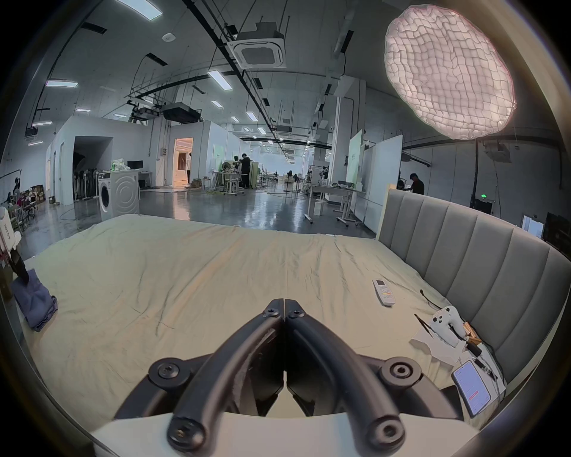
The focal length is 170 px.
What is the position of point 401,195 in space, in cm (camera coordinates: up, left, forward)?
(18.4, -65.3, 79.7)

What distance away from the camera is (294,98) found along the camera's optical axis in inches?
234.04

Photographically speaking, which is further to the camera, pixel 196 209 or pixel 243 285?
pixel 196 209

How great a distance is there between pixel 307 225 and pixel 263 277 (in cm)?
260.1

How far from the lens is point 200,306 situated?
1.208ft

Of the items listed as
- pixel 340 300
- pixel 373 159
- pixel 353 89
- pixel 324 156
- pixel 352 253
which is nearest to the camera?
pixel 340 300

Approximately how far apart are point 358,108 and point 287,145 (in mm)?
3284

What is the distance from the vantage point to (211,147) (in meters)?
6.12

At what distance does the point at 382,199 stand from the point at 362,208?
89.6 centimetres

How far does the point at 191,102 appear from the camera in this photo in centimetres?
512.1

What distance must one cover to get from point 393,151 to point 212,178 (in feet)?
20.40

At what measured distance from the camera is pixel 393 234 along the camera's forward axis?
0.85 meters

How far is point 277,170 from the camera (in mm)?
6879

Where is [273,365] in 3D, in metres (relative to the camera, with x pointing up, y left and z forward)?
(-0.074, 0.007, 0.072)

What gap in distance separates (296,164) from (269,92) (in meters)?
3.53

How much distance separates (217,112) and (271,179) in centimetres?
403.7

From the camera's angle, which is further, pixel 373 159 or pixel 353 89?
pixel 353 89

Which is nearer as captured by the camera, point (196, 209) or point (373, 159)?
point (373, 159)

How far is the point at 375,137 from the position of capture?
6.15m

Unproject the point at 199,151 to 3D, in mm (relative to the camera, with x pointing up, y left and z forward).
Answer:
(3237, 3614, 6042)

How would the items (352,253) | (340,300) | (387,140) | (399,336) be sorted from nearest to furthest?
(399,336)
(340,300)
(352,253)
(387,140)

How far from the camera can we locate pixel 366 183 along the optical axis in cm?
344.0

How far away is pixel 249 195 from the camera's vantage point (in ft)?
19.07
